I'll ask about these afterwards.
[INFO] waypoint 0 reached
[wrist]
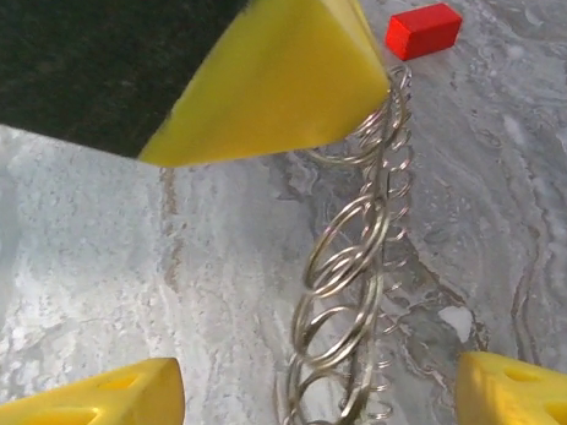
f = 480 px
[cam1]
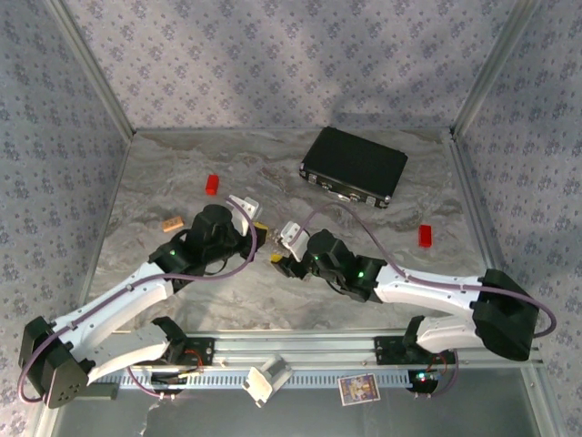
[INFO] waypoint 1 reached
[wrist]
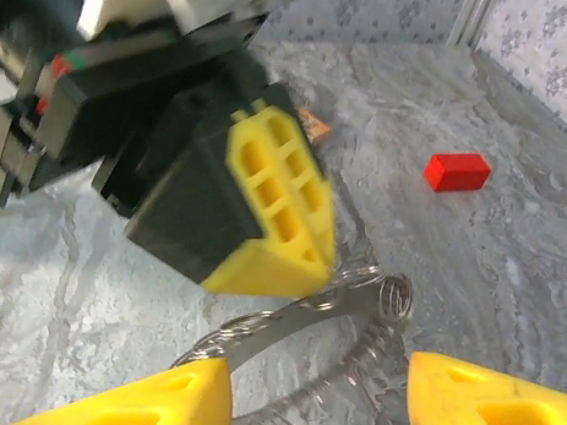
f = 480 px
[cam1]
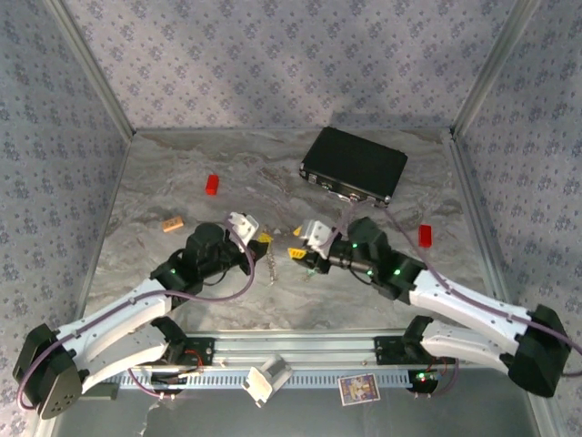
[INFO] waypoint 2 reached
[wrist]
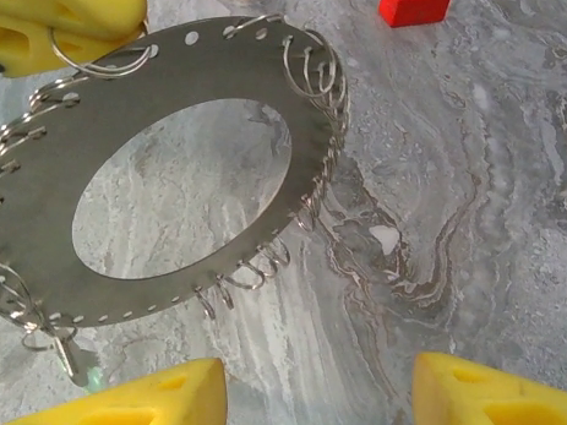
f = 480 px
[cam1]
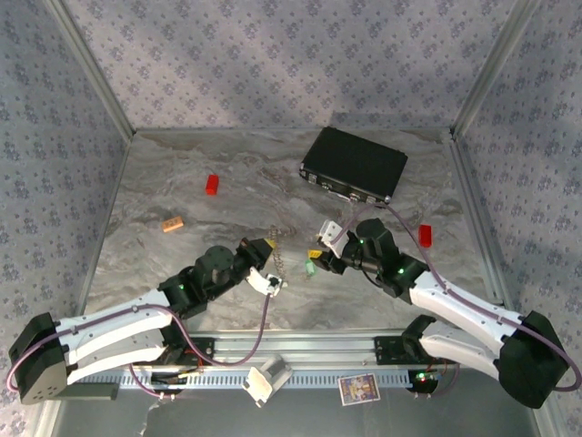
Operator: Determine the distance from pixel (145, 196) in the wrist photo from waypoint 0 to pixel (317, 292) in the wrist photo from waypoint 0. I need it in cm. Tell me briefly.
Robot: About 13.0 cm.
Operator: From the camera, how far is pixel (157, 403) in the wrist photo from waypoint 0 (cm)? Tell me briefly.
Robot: Close to 8.4 cm.
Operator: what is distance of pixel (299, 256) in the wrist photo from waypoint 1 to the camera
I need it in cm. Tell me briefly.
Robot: Depth: 15.3 cm.
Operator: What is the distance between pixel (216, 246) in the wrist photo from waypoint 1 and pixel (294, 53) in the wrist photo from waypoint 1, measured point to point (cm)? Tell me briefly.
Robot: 56.4 cm
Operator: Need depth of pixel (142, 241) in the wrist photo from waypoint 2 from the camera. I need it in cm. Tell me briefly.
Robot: 29.1 cm.
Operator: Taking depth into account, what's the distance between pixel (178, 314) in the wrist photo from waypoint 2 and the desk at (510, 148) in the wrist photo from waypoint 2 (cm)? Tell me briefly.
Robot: It comes to 27.4 cm.
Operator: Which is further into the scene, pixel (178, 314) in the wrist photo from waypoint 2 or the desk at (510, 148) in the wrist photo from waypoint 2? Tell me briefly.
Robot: The desk at (510, 148) in the wrist photo from waypoint 2 is further away.
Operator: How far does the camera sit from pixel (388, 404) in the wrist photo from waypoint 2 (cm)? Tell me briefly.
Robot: Around 24.4 cm.
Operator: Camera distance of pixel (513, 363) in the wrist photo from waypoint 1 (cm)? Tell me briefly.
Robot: It's 36.7 cm away.
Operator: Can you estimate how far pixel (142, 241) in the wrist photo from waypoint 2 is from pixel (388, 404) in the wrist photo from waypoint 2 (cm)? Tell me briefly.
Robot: Somewhere around 16.6 cm.
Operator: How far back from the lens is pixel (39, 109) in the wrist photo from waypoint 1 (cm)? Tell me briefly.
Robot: 12.5 cm or so.
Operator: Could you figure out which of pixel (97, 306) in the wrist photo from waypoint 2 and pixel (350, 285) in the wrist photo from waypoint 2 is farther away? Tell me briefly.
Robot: Pixel (350, 285) in the wrist photo from waypoint 2 is further.
